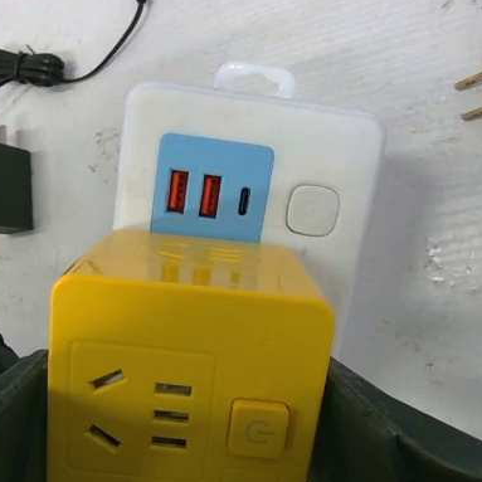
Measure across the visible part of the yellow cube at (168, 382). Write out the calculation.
Actual size: about 5.5 cm
Edge pixels: (49, 369), (320, 399)
Size in the image = sqrt((320 - 49)^2 + (399 - 369)^2) = 273 px
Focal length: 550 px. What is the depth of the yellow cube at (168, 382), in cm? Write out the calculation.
Depth = focal length * actual size / size in the image = 550 * 5.5 / 273 = 11.1 cm
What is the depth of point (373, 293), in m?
0.228
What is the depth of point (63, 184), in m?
0.316
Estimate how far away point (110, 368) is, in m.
0.109
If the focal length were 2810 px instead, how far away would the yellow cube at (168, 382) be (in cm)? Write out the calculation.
Depth = focal length * actual size / size in the image = 2810 * 5.5 / 273 = 56.6 cm
